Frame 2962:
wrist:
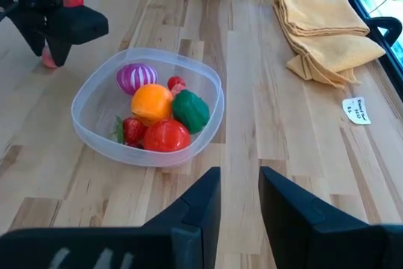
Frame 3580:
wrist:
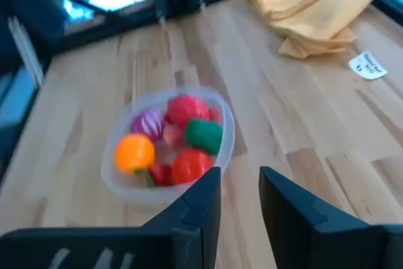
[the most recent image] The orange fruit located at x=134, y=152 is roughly 2 inches across.
